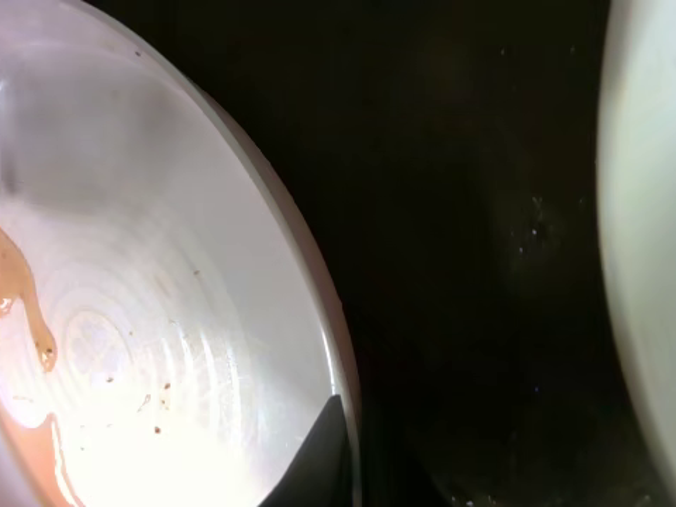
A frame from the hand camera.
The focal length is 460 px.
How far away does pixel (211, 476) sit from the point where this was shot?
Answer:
12.9 centimeters
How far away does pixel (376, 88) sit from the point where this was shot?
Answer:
9.0 centimeters
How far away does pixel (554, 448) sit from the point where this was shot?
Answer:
8.2 centimeters
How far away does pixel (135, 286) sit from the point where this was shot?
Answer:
13.3 centimeters
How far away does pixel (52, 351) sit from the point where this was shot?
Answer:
15.2 centimeters
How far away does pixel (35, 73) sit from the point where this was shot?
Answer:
13.1 centimeters
